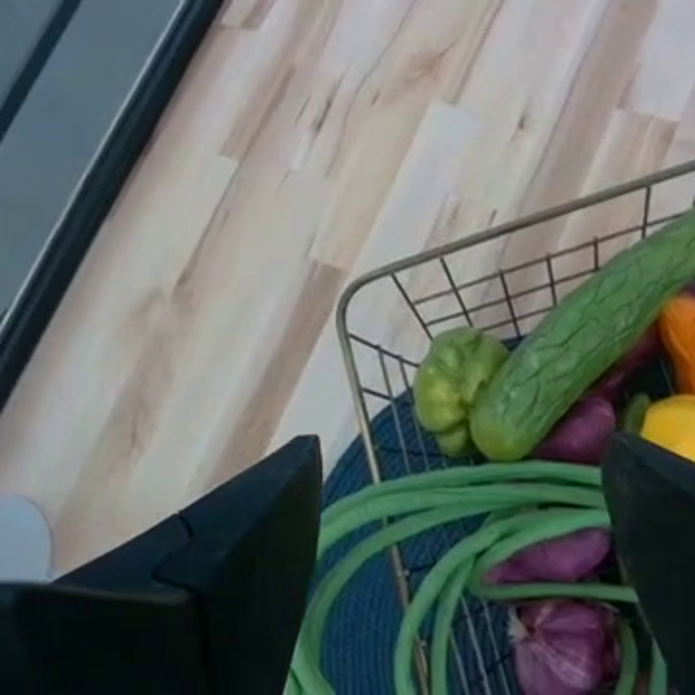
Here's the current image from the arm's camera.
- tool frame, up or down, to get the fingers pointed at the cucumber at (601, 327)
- Down
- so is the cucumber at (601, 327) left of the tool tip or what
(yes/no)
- No
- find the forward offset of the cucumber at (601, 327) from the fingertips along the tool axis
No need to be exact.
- 0.17m
